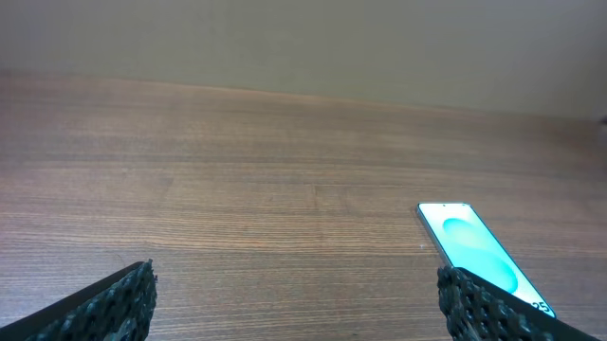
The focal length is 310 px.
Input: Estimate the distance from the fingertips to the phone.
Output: ~11.0 inches
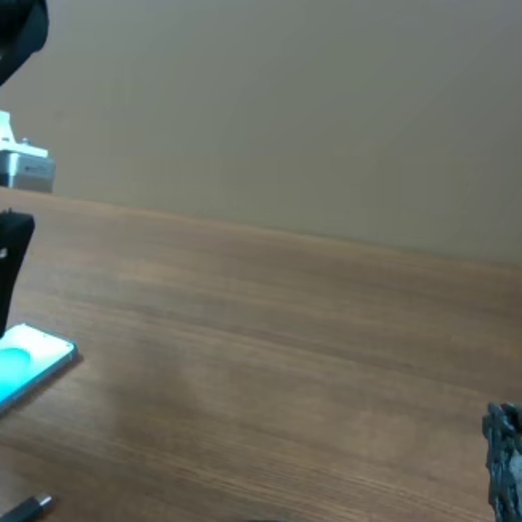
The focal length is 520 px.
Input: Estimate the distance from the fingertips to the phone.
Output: ~13.6 inches
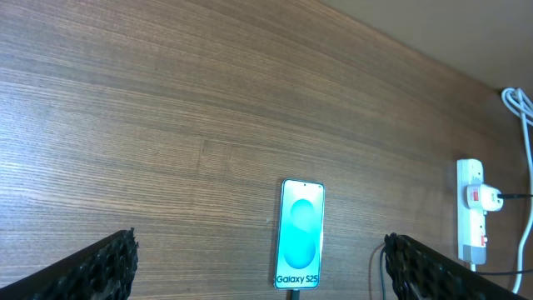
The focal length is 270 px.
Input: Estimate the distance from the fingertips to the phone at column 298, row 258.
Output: ~11.8 inches
